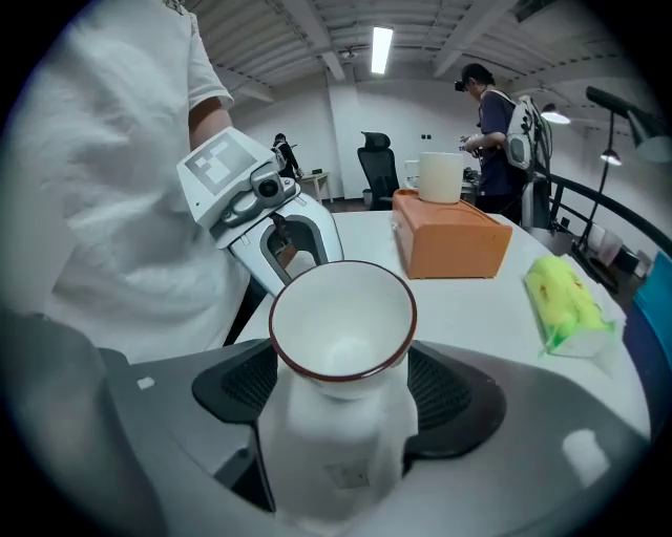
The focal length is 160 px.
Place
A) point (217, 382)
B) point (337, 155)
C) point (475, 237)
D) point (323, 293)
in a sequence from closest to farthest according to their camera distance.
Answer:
point (217, 382)
point (323, 293)
point (475, 237)
point (337, 155)

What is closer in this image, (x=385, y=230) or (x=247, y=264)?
(x=247, y=264)

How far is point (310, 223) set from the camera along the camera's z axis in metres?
0.150

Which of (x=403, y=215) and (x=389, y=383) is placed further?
(x=403, y=215)

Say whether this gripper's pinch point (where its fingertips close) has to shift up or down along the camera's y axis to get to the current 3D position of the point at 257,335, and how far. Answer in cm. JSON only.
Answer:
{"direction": "down", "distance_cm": 3.6}

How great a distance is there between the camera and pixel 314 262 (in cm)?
29.1

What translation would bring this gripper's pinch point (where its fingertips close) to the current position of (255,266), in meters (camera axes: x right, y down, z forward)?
(-0.065, -0.050, 0.026)

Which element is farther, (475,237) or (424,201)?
(424,201)

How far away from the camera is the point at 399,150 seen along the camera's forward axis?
284.7cm

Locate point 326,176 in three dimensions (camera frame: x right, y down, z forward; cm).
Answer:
(-24.7, -202.0, 339.6)

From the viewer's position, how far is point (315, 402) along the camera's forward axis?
112 mm

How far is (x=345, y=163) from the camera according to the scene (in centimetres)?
314.8

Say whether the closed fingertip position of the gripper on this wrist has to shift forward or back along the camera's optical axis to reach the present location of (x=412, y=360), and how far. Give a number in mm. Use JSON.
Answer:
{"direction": "back", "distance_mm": 35}

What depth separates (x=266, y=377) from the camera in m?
0.072

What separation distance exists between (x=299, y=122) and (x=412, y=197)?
4007 mm

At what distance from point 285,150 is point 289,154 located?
0.100 metres

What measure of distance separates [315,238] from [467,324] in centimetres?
19.2

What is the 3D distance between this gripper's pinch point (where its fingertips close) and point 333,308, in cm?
2.3

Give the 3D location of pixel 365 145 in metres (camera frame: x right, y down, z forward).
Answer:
(0.252, -1.027, 1.173)

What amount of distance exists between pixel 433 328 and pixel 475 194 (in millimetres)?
1314

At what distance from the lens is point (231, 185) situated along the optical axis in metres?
0.113

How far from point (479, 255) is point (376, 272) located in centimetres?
18.6

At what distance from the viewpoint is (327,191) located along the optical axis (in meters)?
3.601

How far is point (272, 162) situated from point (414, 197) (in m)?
0.309

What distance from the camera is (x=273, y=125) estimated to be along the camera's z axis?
2.843 m

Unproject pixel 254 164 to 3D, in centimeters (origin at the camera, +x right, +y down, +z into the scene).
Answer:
(-7.4, -9.0, 12.0)

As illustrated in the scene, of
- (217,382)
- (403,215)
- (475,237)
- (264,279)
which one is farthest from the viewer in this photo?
(403,215)
